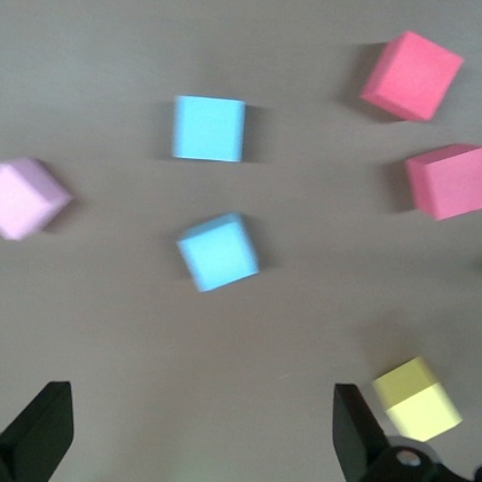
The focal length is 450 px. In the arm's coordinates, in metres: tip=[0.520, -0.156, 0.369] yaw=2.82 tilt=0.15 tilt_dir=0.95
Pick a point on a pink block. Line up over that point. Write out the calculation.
Pink block: pixel (413, 74)
Where the gripper would land: (233, 234)
Offset right in the picture ~ 0.173 m
Offset up in the picture ~ 0.155 m
Picture right, in the arm's axes = (cos(yaw), sin(yaw)) = (cos(2.82), sin(2.82)) = (-0.949, 0.316)
Picture up, in the arm's axes = (-sin(yaw), cos(yaw)) = (-0.316, -0.949)
Move = offset right * picture right + offset up * picture up = 0.173 * (-0.949, 0.316) + 0.155 * (-0.316, -0.949) = (-0.213, -0.092) m
Goal = tip + move = (0.520, -0.156) + (-0.213, -0.092) = (0.307, -0.248) m
Length of the move = sqrt((-0.213)**2 + (-0.092)**2) = 0.232 m
Lined up to begin with (within 0.02 m)? 0.232 >= 0.02, so no
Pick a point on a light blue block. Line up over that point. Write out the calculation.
Light blue block: pixel (210, 124)
Where the gripper would land: (233, 234)
Offset right in the picture ~ -0.021 m
Offset up in the picture ~ 0.112 m
Picture right, in the arm's axes = (cos(yaw), sin(yaw)) = (cos(2.82), sin(2.82)) = (-0.949, 0.316)
Picture up, in the arm's axes = (-sin(yaw), cos(yaw)) = (-0.316, -0.949)
Move = offset right * picture right + offset up * picture up = -0.021 * (-0.949, 0.316) + 0.112 * (-0.316, -0.949) = (-0.015, -0.113) m
Goal = tip + move = (0.520, -0.156) + (-0.015, -0.113) = (0.505, -0.269) m
Length of the move = sqrt((-0.015)**2 + (-0.113)**2) = 0.114 m
Lined up to begin with (within 0.02 m)? 0.114 >= 0.02, so no
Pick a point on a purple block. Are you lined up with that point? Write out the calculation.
Purple block: pixel (16, 196)
Where the gripper would land: (233, 234)
Offset right in the picture ~ -0.227 m
Offset up in the picture ~ 0.042 m
Picture right, in the arm's axes = (cos(yaw), sin(yaw)) = (cos(2.82), sin(2.82)) = (-0.949, 0.316)
Picture up, in the arm's axes = (-sin(yaw), cos(yaw)) = (-0.316, -0.949)
Move = offset right * picture right + offset up * picture up = -0.227 * (-0.949, 0.316) + 0.042 * (-0.316, -0.949) = (0.202, -0.112) m
Goal = tip + move = (0.520, -0.156) + (0.202, -0.112) = (0.722, -0.268) m
Length of the move = sqrt(0.202**2 + (-0.112)**2) = 0.231 m
Lined up (within 0.02 m)? 0.231 >= 0.02, so no
